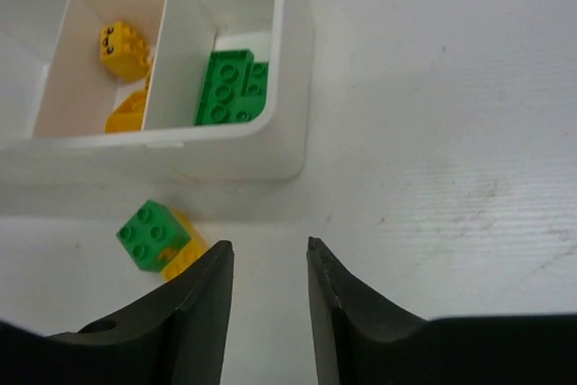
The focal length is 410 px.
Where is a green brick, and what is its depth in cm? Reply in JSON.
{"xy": [153, 234], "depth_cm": 24.2}
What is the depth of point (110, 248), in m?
0.30
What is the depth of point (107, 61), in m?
0.30
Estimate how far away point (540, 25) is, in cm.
24.0
